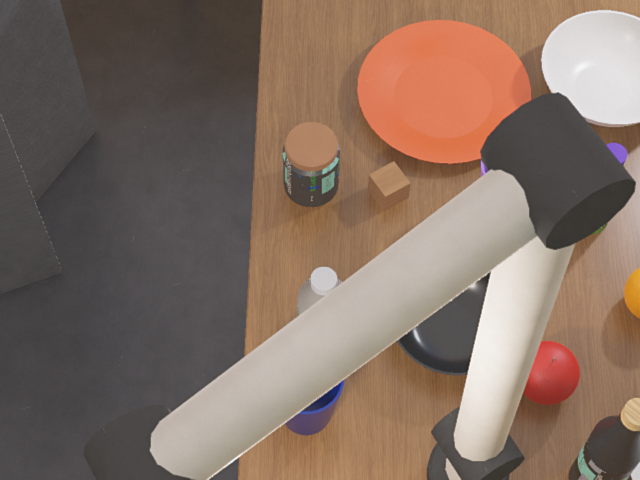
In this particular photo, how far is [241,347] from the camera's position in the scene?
8.072 ft

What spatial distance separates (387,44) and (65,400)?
105.8cm

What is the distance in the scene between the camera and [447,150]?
5.490ft

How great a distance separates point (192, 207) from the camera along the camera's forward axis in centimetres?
261.0

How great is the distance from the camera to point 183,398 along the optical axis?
2.41 meters

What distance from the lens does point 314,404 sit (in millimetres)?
1511

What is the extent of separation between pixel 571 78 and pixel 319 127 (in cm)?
39.6

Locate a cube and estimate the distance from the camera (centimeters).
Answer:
(388,186), 161.5 centimeters

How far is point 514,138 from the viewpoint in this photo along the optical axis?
2.686ft

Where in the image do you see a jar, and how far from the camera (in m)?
[311, 164], 1.553 m

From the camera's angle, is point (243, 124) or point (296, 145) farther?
point (243, 124)

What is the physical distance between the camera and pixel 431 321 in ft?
5.13

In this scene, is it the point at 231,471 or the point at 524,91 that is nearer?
the point at 524,91

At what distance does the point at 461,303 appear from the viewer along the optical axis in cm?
157.6

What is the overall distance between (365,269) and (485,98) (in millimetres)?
908

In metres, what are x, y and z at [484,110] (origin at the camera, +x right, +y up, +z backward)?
(0.227, 0.179, -1.715)

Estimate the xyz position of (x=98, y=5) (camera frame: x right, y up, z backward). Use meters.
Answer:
(-0.510, 0.540, -2.859)

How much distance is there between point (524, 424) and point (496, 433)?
10.35 inches

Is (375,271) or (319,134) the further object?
(319,134)
